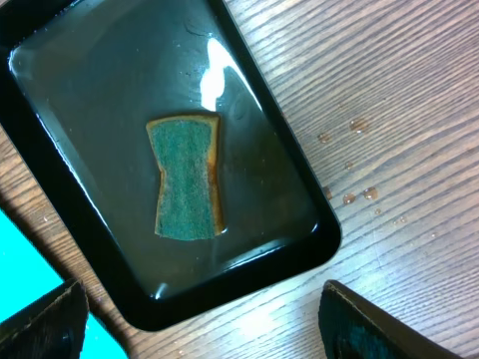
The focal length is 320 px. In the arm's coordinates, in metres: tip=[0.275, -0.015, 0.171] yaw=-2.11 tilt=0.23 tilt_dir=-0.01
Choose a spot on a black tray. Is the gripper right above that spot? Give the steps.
Black tray: at (86, 66)
Spot straight below the gripper: (228, 172)
Offset right in the image ≈ -0.116 m
Offset up in the image ≈ 0.085 m
Image right, in the arm's axes = (cos(yaw), sin(yaw)) = (cos(-2.11), sin(-2.11)) = (-0.513, -0.858)
Image up, in the arm's axes = (-sin(yaw), cos(yaw)) = (0.858, -0.513)
Move = offset right × image right + offset up × image up = -0.116 × (-0.513, -0.858) + 0.085 × (0.858, -0.513) = (0.132, 0.056) m
Target = tip + move = (0.275, -0.015) + (0.132, 0.056) = (0.407, 0.041) m
Distance to move = √(0.132² + 0.056²) = 0.143 m
Lined up (within 0.02 m)? 0.143 ≥ 0.02, so no
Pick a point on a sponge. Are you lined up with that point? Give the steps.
Sponge: at (183, 135)
Spot straight below the gripper: (228, 172)
Offset right in the image ≈ -0.035 m
Offset up in the image ≈ 0.030 m
Image right, in the arm's axes = (cos(yaw), sin(yaw)) = (cos(-2.11), sin(-2.11)) = (-0.513, -0.858)
Image up, in the arm's axes = (-sin(yaw), cos(yaw)) = (0.858, -0.513)
Move = offset right × image right + offset up × image up = -0.035 × (-0.513, -0.858) + 0.030 × (0.858, -0.513) = (0.044, 0.015) m
Target = tip + move = (0.275, -0.015) + (0.044, 0.015) = (0.319, 0.000) m
Distance to move = √(0.044² + 0.015²) = 0.046 m
Lined up (within 0.02 m)? 0.046 ≥ 0.02, so no
